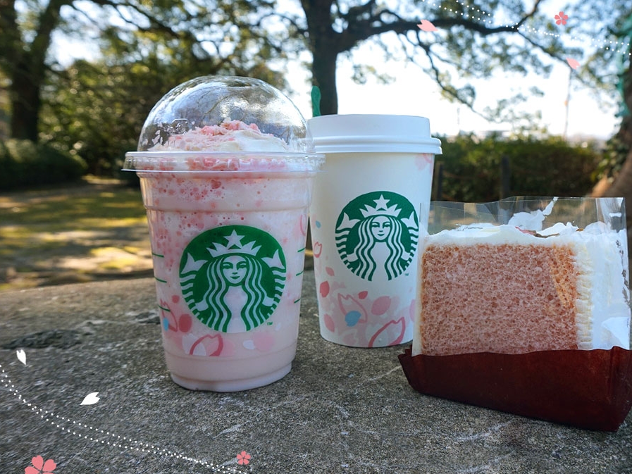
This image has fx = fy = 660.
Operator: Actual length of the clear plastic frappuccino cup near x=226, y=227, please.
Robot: Looks like 6.1 inches.
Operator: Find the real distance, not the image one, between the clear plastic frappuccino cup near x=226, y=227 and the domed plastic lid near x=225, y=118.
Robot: Estimated: 2.4 inches.
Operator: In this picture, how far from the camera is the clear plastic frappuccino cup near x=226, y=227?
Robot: The camera is 12.4 inches from the clear plastic frappuccino cup near x=226, y=227.
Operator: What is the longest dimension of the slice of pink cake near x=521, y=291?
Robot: Roughly 3.9 inches.
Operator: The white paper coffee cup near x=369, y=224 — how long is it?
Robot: 5.3 inches.
